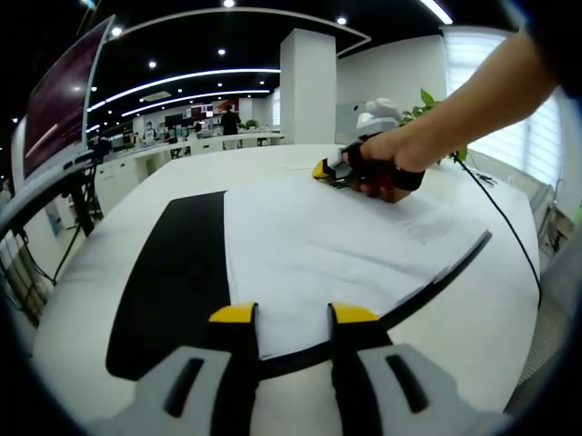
1. Where along the depth axis is the spot at (x=356, y=261), counting from the camera? Give it in centimetres. Digits only.
15.9
2. How far from the camera would you say the spot at (x=332, y=253) is? Give it in centimetres. Digits only.
17.0
3. Tell me the distance between the camera and the spot at (x=386, y=363). Give it in centimetres. Digits only.
4.9
4. If I'm looking through this camera, how far away is the spot at (x=298, y=271)? Give it in centimetres. Digits only.
15.3
5. how far is the spot at (x=433, y=298) from the spot at (x=332, y=253) in real life
Give it in centimetres. Digits only.
10.2
6. Let me know the depth of the spot at (x=321, y=247). Give it in centimetres. Digits only.
17.9
7. Please give distance of the spot at (x=386, y=363) from the spot at (x=321, y=247). Give it in centimetres. Digits only.
13.3
